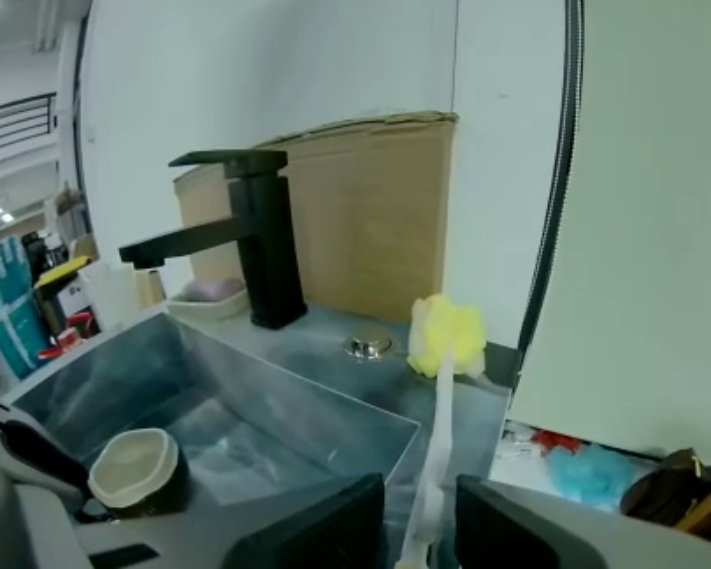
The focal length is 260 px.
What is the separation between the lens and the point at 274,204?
258 mm

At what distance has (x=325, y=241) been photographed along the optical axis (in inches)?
13.12

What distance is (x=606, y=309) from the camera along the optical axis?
1.016 ft

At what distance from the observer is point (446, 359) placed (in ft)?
0.532

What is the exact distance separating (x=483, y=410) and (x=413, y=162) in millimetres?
222

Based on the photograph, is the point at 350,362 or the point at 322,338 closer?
the point at 350,362

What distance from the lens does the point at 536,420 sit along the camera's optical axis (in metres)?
0.436

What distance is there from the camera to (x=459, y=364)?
16.3 centimetres

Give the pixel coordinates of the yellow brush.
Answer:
(425, 489)

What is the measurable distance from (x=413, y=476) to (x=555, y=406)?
49.9 cm

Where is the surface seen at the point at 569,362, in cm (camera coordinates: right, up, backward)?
(38.9, -13.0, -36.7)

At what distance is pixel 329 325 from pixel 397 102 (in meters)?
0.251

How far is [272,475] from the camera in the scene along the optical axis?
0.244 meters

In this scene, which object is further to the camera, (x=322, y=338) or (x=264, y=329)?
(x=264, y=329)

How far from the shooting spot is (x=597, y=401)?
0.341 meters

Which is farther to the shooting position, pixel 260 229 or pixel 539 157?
pixel 260 229

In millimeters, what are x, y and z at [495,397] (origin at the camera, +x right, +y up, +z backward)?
(95, -76, -152)

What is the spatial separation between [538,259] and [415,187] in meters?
0.134
